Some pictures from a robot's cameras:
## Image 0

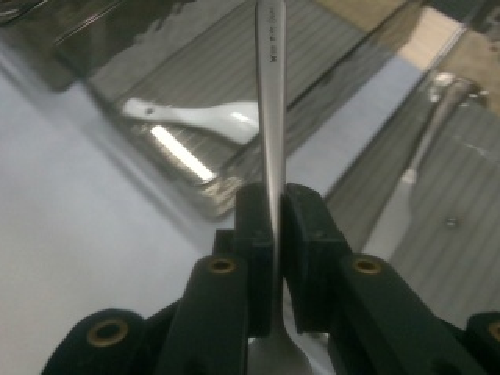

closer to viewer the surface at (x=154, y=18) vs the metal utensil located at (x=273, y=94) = The metal utensil located at (x=273, y=94).
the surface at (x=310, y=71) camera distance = 30.5 centimetres.
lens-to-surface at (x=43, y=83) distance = 30.8 centimetres.
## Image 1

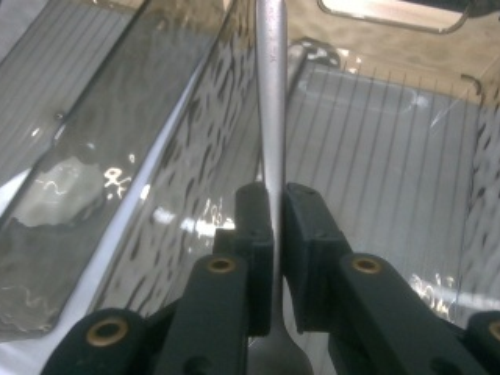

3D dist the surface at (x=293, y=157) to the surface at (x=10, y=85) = 21.8 centimetres.
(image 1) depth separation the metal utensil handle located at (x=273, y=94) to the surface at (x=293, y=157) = 10.7 centimetres.
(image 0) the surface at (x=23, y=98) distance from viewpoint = 30.3 centimetres.
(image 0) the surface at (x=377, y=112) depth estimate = 29.0 centimetres.
